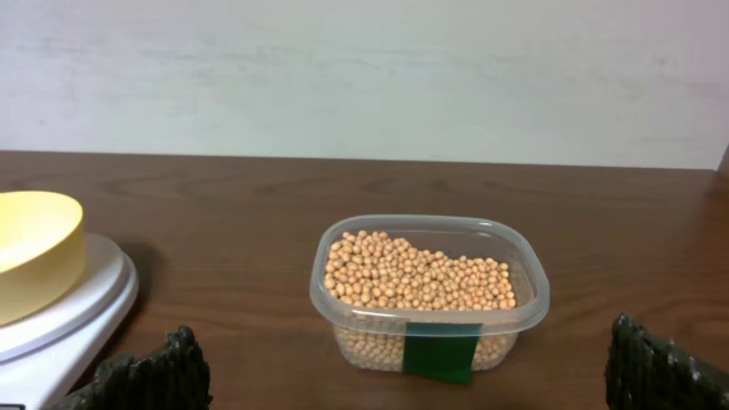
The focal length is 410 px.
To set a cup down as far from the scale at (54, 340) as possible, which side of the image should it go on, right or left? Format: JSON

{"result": "right"}

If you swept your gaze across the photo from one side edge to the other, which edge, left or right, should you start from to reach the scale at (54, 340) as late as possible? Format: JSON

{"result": "right"}

